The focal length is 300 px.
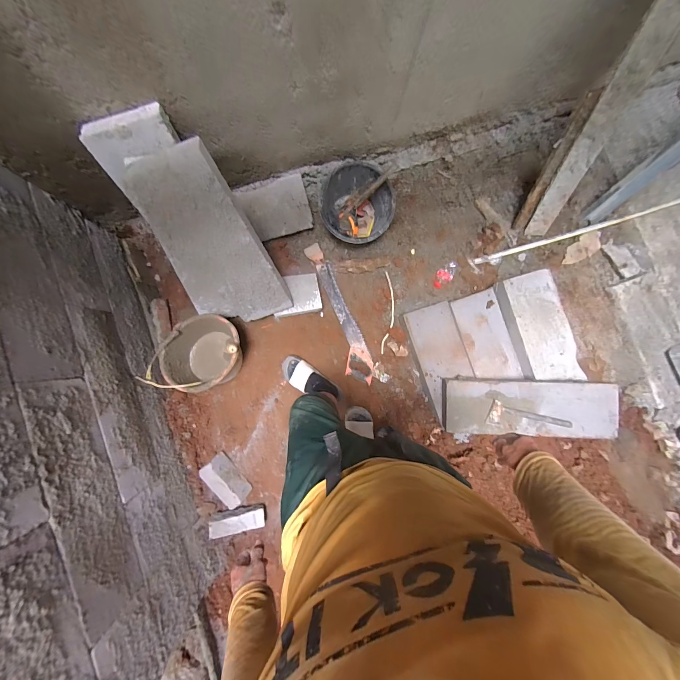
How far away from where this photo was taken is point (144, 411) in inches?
41.49

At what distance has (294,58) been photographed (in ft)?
2.507

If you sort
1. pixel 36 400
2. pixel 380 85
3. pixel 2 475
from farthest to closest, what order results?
pixel 380 85 → pixel 36 400 → pixel 2 475

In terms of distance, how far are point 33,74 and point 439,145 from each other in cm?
125.6

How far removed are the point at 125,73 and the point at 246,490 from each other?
1.299 m

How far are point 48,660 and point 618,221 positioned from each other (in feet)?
7.279

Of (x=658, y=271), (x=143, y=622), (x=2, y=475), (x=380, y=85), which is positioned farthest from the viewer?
(x=658, y=271)

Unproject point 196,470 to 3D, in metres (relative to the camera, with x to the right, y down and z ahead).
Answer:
(-0.576, 0.522, 1.208)

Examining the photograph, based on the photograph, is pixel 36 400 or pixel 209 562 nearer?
pixel 36 400

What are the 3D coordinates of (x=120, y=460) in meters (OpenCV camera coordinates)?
(-0.644, 0.352, 0.883)

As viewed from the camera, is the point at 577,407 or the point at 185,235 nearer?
the point at 185,235

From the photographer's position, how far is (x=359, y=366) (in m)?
1.243

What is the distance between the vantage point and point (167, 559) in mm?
943

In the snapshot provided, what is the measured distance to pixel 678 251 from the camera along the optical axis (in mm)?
1318

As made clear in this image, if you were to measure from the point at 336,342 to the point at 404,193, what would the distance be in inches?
27.69

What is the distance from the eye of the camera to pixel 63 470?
703mm

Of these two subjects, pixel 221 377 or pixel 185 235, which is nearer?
pixel 185 235

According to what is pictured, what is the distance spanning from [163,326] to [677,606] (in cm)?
142.7

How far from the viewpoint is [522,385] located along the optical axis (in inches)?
43.16

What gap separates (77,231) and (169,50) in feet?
2.184

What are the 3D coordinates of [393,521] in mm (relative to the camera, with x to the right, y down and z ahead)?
(53, 179, 297)

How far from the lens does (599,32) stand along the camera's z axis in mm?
1043

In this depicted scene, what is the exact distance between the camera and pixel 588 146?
98.9 centimetres
